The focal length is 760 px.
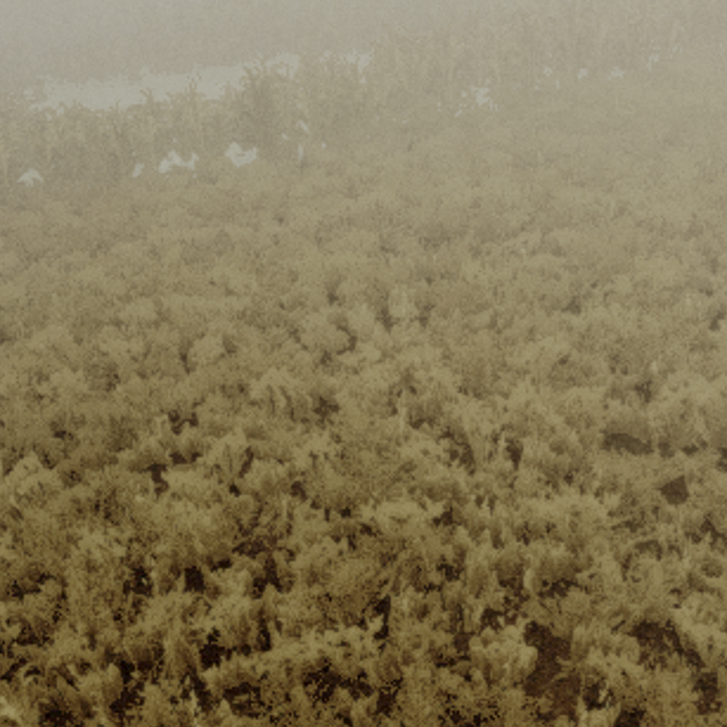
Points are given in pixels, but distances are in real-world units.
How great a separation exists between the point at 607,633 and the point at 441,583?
1.30 metres

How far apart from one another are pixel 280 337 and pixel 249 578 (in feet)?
13.8

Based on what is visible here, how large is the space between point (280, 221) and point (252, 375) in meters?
5.86

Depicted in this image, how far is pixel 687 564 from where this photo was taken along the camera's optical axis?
6264mm

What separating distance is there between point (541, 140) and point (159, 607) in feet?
36.7

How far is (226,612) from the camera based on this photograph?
5.70 metres

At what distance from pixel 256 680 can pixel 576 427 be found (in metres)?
3.85

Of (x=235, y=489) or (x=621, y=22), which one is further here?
(x=621, y=22)

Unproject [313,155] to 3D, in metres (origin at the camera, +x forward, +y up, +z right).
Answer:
(15.74, 4.31, -1.12)

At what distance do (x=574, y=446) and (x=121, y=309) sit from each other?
21.6ft

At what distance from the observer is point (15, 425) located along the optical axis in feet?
26.5

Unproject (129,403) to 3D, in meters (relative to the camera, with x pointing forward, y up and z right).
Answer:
(8.18, -0.45, -2.65)

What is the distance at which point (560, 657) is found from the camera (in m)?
5.85

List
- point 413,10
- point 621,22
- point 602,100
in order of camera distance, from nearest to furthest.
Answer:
point 602,100 → point 621,22 → point 413,10

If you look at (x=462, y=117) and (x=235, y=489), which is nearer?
(x=235, y=489)

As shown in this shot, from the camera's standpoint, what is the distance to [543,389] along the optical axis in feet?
25.4

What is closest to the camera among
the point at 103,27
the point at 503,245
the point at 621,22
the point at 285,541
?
the point at 285,541

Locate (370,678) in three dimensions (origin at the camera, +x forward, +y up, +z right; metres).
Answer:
(5.47, -2.21, 0.01)

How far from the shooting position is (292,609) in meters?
5.74

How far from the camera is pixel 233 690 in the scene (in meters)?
5.61

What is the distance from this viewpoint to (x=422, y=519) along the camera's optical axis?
6156 mm

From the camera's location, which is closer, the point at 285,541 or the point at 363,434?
the point at 285,541

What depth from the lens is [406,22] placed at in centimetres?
2593
